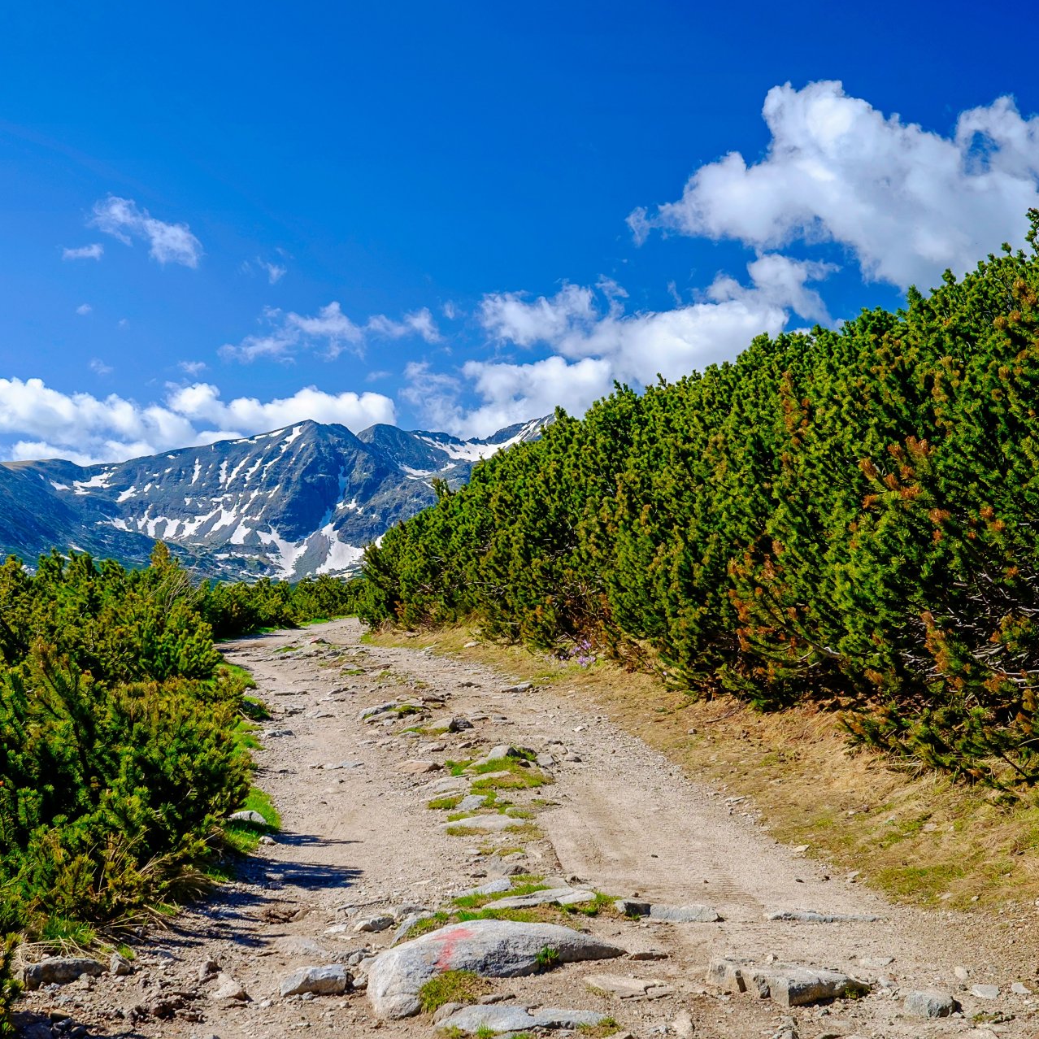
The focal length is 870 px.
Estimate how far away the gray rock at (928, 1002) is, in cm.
581.2
